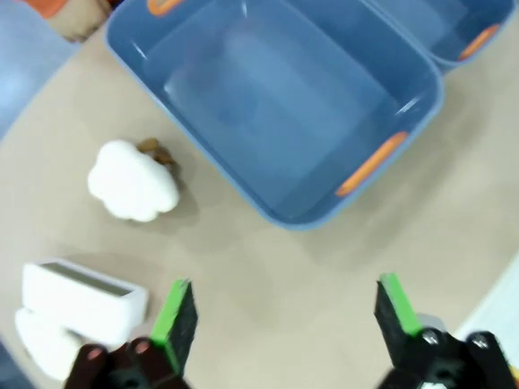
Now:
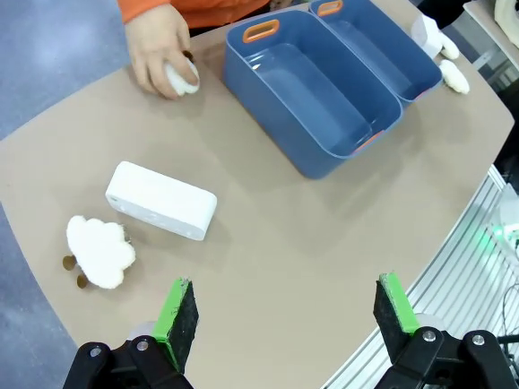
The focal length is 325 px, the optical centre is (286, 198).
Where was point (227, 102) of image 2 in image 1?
[154, 113]
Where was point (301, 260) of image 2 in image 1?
[274, 343]
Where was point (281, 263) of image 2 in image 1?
[246, 349]
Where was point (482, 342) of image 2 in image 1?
on the gripper
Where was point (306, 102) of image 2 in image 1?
[278, 82]
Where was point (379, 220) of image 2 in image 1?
[403, 268]
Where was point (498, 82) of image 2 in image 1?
out of view
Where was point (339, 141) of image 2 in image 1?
[337, 143]
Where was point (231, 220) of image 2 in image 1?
hidden
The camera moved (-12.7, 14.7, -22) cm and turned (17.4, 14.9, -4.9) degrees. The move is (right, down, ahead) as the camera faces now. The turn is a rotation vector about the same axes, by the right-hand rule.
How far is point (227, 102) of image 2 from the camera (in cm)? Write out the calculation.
Same point in image 1: (154, 113)
Lens distortion: too large to triangulate
Depth by eye ≈ 52.2 cm
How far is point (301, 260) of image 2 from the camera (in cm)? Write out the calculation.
Same point in image 1: (274, 343)
Lens distortion: too large to triangulate
Depth by eye ≈ 46.8 cm
